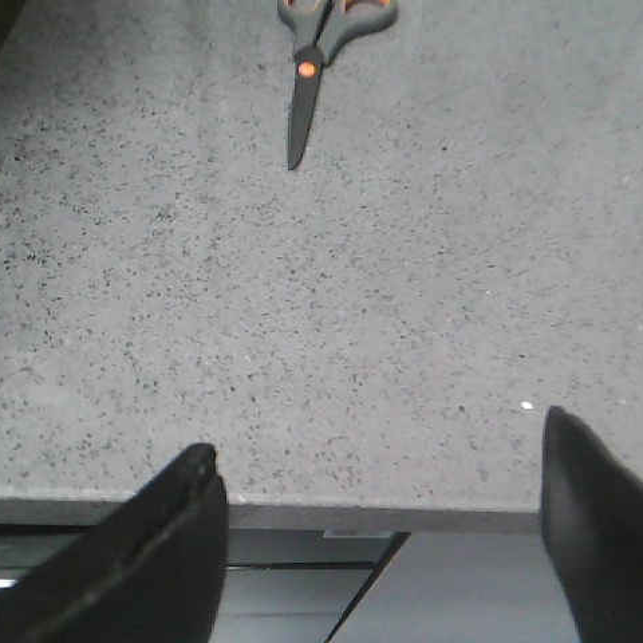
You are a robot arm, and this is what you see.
<question>Identify whether the scissors at pixel (327, 26) is left or right of the gripper in the image.</question>
<answer>It's left for the scissors at pixel (327, 26).</answer>
<question>What is the depth gap between the gripper fingertips and the scissors at pixel (327, 26), along the approach direction only (inches)?</question>
<answer>It's 14.7 inches.</answer>
<question>wrist camera vertical offset from the tool axis to the scissors at pixel (327, 26)
(Unit: inches)</question>
<answer>About 3.5 inches up.</answer>
